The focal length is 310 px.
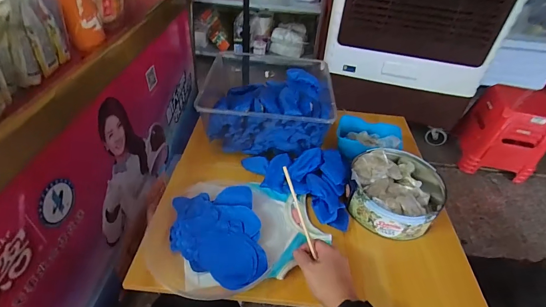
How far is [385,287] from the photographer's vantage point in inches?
20.57

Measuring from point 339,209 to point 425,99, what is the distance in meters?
0.998

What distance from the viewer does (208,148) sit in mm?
759

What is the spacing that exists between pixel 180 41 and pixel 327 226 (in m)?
0.782

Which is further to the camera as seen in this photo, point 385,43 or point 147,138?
point 385,43

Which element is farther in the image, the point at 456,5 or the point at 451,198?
the point at 451,198

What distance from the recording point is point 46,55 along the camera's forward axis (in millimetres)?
541

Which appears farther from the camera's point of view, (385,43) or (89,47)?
(385,43)

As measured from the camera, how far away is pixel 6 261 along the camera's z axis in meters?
0.460

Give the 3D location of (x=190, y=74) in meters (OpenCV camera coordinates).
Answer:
(-0.310, -0.294, 1.154)

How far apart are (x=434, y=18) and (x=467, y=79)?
0.911 ft

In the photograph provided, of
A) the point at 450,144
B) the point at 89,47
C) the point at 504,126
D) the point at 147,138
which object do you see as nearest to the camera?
the point at 89,47

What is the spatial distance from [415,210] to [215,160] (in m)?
0.451

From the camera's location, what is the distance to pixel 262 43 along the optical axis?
1839mm

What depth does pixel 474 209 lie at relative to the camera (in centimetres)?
124.5

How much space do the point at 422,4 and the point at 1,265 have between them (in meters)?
1.365

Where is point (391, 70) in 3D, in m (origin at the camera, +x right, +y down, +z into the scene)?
(0.500, -0.351, 1.296)

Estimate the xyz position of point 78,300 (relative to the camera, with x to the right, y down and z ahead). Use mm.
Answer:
(-405, 306, 641)

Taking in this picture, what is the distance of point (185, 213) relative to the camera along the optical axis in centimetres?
57.4

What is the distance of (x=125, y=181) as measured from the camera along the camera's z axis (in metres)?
0.775

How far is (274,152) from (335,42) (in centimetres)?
78.3

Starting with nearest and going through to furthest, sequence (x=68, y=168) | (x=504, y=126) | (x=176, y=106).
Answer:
(x=68, y=168) → (x=176, y=106) → (x=504, y=126)

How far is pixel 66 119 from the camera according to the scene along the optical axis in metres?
0.541
